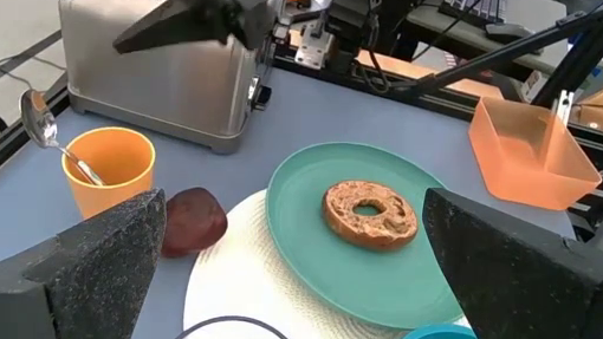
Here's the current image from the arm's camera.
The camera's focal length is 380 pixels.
In the photo, the silver spoon near [51, 138] is found to the left of the gripper.
The silver spoon near [51, 138] sits 32.9 cm from the camera.
